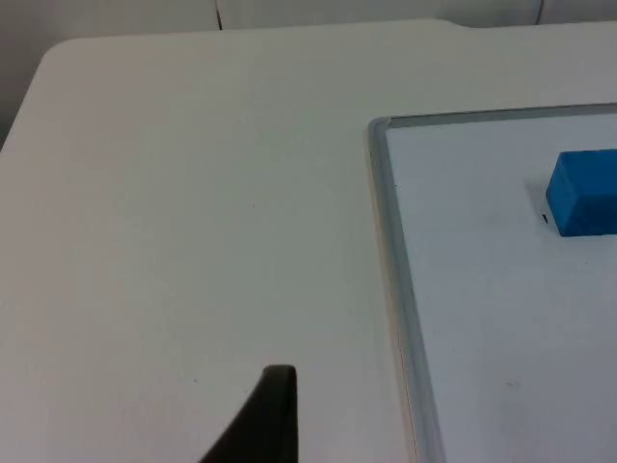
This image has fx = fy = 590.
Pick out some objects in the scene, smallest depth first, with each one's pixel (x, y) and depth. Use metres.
whiteboard with gray frame: [507, 323], 0.443 m
blue block: [581, 191], 0.455 m

